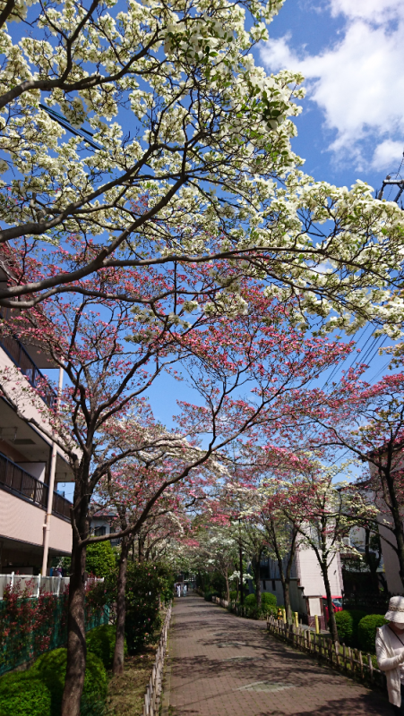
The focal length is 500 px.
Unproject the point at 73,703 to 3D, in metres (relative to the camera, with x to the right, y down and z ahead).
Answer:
(-1.88, 5.06, 7.33)

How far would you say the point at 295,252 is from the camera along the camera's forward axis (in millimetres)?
6273

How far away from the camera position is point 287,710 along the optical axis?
33.8 feet

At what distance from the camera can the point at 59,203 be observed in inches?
284

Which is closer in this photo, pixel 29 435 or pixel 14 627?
pixel 14 627

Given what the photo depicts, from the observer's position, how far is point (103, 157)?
7.06 m

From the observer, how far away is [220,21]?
16.7 ft

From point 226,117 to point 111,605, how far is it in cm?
2022

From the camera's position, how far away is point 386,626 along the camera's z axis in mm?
4688

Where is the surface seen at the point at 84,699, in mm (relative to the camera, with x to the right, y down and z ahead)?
(-1976, 5754, 8422)

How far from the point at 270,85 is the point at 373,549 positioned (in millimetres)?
35374

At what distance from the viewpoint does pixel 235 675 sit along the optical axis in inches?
553

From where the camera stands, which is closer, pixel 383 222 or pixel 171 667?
pixel 383 222

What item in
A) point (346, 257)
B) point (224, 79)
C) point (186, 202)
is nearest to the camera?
point (224, 79)

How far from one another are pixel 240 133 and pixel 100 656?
1273 centimetres

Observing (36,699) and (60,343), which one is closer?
(36,699)

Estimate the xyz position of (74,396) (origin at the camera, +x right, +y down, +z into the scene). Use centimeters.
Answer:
(-236, 71, 927)

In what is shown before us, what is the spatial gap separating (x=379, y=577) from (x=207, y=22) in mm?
29881

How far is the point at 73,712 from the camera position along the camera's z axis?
23.6 ft

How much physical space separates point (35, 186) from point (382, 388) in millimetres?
9628

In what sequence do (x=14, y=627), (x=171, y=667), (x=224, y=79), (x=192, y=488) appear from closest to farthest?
(x=224, y=79)
(x=14, y=627)
(x=171, y=667)
(x=192, y=488)

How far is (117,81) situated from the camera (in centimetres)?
641

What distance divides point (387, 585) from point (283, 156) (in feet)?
78.5
